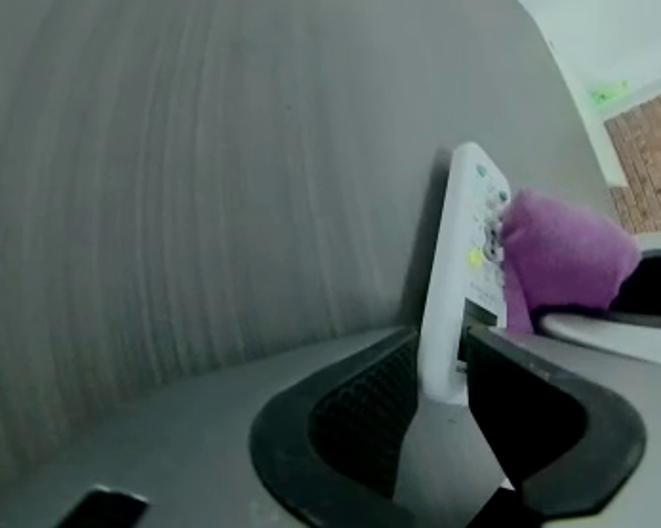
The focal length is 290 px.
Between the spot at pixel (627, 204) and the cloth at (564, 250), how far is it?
The distance is about 177.5 cm.
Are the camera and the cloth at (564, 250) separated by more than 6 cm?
yes
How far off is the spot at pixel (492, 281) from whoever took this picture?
The spot at pixel (492, 281) sits about 11.4 cm away.
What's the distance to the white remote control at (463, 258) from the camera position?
It's about 10.8 cm away.
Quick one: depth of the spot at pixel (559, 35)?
Its depth is about 57.7 cm.
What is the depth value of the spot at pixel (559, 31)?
Estimated at 56.0 cm.
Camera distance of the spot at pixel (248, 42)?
I'd say 10.1 cm.
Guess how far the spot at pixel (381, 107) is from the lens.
About 13.1 cm from the camera.
